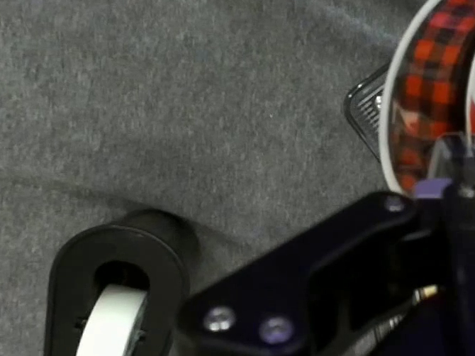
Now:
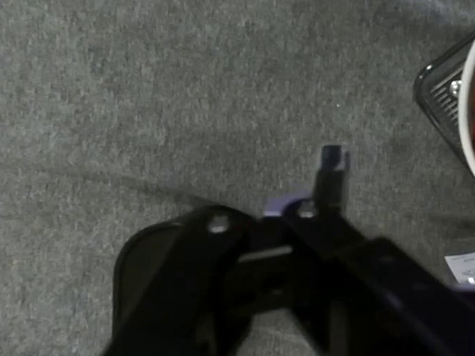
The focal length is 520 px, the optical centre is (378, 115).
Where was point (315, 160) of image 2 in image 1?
[248, 166]
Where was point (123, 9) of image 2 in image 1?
[61, 17]
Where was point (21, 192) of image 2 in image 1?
out of view
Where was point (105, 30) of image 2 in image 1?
[41, 36]
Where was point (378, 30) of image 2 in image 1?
[311, 48]
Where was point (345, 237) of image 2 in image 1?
on the gripper
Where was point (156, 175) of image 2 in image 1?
[89, 179]
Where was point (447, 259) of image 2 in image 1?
hidden
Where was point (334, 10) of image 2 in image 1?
[270, 28]
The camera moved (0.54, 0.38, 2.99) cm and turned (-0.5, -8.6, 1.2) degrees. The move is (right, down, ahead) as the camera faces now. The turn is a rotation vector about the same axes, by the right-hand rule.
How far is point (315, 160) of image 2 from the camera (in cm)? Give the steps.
Same point in image 1: (248, 166)
Lens distortion: small
Corrected for the turn = (248, 166) rotated by (0.5, 8.6, -1.2) degrees = (330, 162)
Shift in x = 330 - 315 = 15 px
Pixels from centre = 330 - 378 = -48 px
Depth = (focal length * move right - pixels from centre * move ahead) / shift = (520 * 0.54 - (-48) * 2.99) / 15 = (280.8 - (-143.52)) / 15 = 424.32 / 15 = 28.3 cm
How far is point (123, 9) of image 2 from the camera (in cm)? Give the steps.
Same point in image 1: (61, 17)
Lens distortion: small
Corrected for the turn = (61, 17) rotated by (0.5, 8.6, -1.2) degrees = (158, 25)
Shift in x = 158 - 123 = 35 px
Pixels from centre = 158 - 378 = -220 px
Depth = (focal length * move right - pixels from centre * move ahead) / shift = (520 * 0.54 - (-220) * 2.99) / 35 = (280.8 - (-657.8)) / 35 = 938.6 / 35 = 26.8 cm
